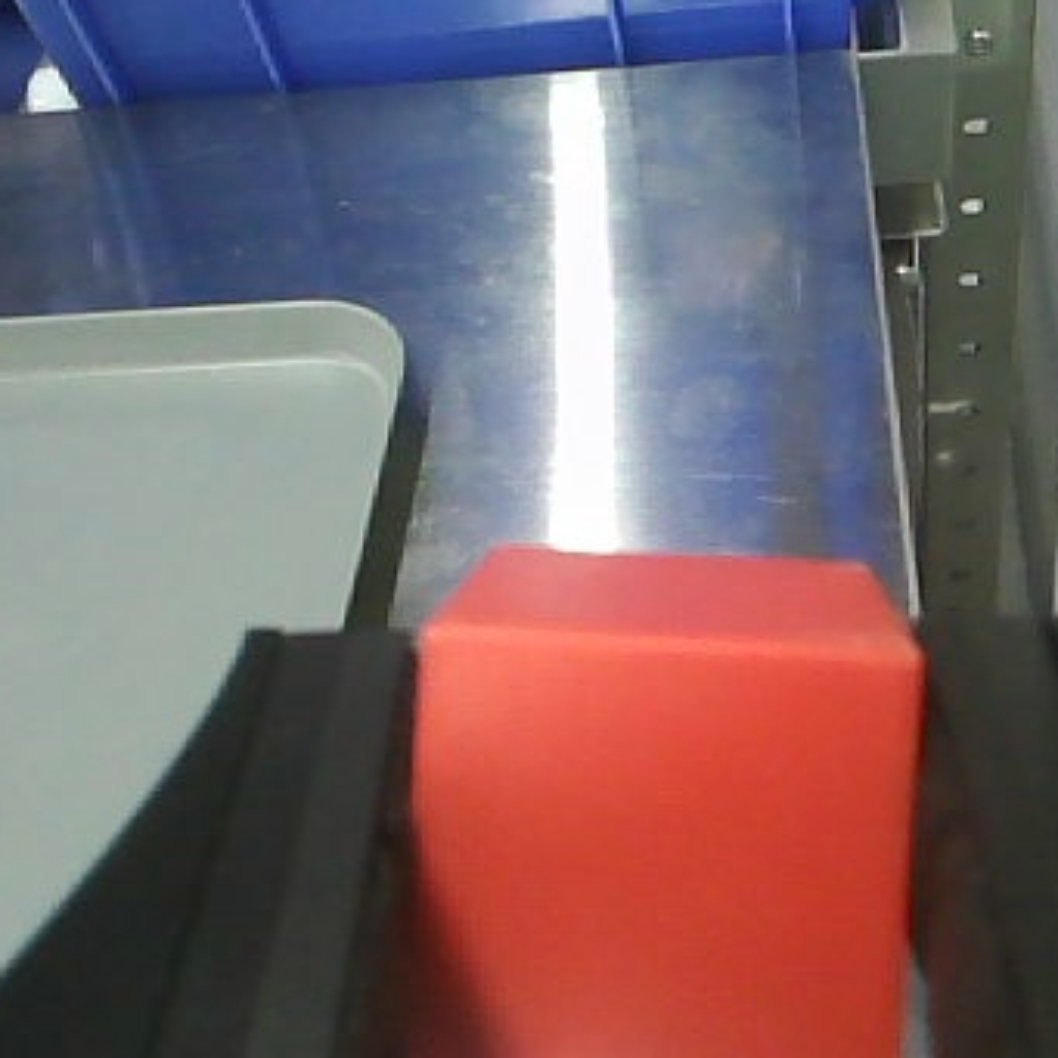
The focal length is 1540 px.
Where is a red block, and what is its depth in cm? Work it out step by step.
Pixel: (668, 749)
Opposite edges: (412, 827), (906, 836)
Size in the image = sqrt((906 - 412)^2 + (836 - 827)^2) = 494 px
Actual size ≈ 3.2 cm
Distance = focal length * actual size / size in the image = 1540 * 3.2 / 494 = 10.0 cm
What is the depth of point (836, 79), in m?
0.55
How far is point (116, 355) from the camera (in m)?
0.47
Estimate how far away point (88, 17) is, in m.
0.56
